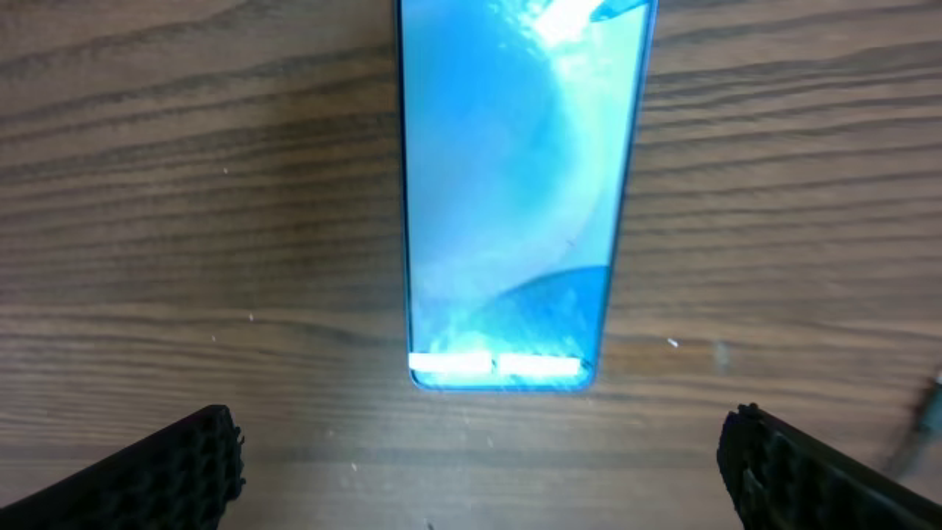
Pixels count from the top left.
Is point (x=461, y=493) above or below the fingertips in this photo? below
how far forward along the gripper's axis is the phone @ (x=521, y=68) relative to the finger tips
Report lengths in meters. 0.086 m
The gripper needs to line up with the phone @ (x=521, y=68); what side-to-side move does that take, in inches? 0.6 in to the right
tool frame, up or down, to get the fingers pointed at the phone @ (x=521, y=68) up
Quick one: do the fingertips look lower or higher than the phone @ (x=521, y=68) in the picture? lower
